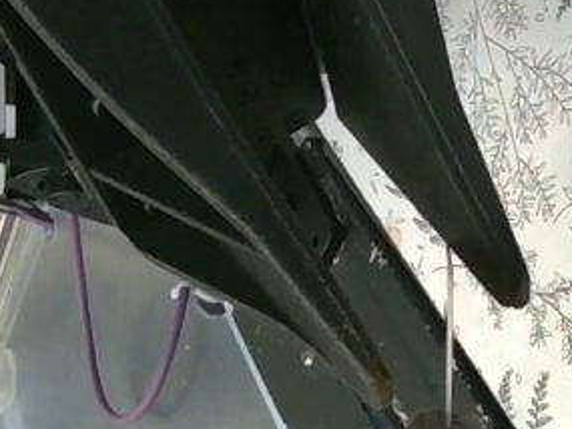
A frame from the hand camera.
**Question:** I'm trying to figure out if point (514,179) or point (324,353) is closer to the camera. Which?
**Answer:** point (324,353)

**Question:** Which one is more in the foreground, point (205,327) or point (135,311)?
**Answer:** point (205,327)

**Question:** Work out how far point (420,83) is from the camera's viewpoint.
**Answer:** approx. 17.0 centimeters

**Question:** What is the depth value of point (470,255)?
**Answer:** approx. 18.0 centimeters

